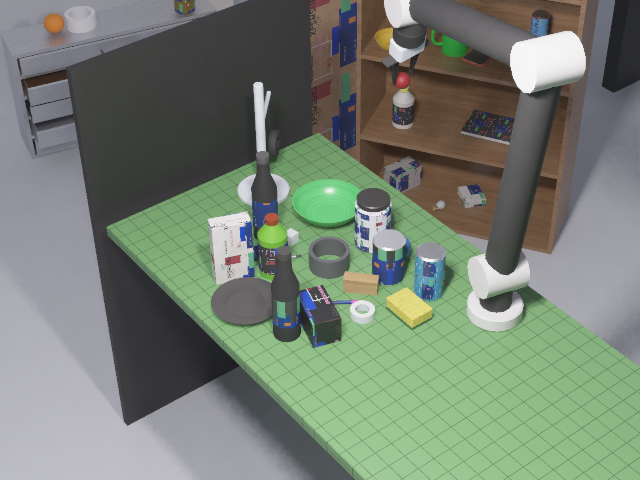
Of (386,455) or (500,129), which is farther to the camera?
(500,129)

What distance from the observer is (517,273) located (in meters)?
2.59

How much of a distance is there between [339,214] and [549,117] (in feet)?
2.68

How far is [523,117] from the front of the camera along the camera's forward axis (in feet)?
7.47

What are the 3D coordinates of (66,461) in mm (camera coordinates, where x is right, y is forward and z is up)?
(-688, 3348, -601)

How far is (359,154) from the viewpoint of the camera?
4.03m

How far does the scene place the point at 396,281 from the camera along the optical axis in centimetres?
277.3

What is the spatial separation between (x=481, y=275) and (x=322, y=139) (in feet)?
2.60

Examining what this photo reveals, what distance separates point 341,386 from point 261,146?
2.277 ft

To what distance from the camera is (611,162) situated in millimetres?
4389

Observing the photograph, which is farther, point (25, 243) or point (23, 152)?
point (23, 152)

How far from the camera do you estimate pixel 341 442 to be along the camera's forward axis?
2423mm

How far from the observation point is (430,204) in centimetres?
418.9

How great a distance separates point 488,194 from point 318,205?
4.449ft

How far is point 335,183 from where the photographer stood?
3020 mm

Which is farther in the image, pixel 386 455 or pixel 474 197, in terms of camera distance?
pixel 474 197

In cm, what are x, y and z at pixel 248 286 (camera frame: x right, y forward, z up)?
(-16.1, 277.1, -10.4)
